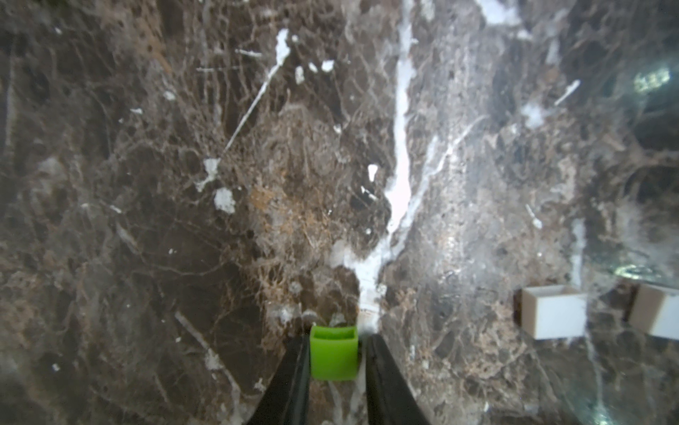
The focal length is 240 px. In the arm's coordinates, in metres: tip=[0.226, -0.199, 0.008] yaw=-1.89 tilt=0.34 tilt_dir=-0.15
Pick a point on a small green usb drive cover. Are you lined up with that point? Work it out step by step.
Small green usb drive cover: at (333, 355)
Where the gripper would land: (336, 347)
Offset right in the picture ≈ -0.001 m
Offset up in the picture ≈ 0.001 m
Picture right, in the arm's axes = (cos(yaw), sin(yaw)) = (cos(-1.89), sin(-1.89)) = (-0.314, -0.949)
Picture up, in the arm's axes = (-sin(yaw), cos(yaw)) = (0.949, -0.314)
Move = offset right · picture right + offset up · picture up = -0.001 · (-0.314, -0.949) + 0.001 · (0.949, -0.314) = (0.001, 0.001) m
Target = tip + move = (0.226, -0.199) + (0.001, 0.001) = (0.227, -0.198) m
Length of the move = √(0.001² + 0.001²) = 0.001 m
Lined up (within 0.02 m)? 0.001 < 0.02, so yes
